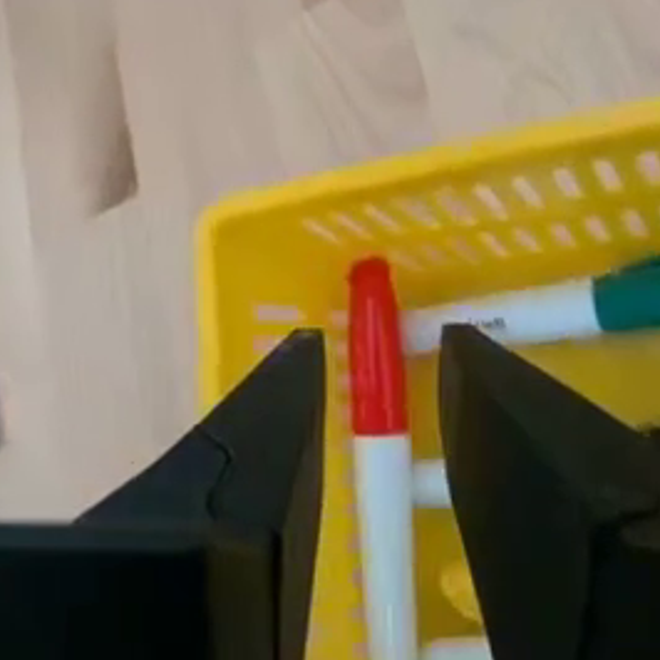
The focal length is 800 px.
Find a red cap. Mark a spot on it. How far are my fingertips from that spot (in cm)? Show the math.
Where the fingertips would meet: pixel (374, 356), depth ≈ 10.9 cm
Red cap: pixel (378, 390), depth ≈ 15.9 cm
Ahead = object depth − fingertip depth = 15.9 − 10.9 = 5.0 cm
Right of the fingertips ≈ 0.6 cm
Down from the fingertips ≈ 1.5 cm
Total distance = √(ahead² + right² + down²) = √(5.0² + 0.6² + 1.5²) = 5.3 cm
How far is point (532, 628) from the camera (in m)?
0.074
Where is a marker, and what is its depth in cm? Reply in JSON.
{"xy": [383, 460], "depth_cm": 15.7}
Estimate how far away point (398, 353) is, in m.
0.162
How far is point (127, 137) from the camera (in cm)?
25.1
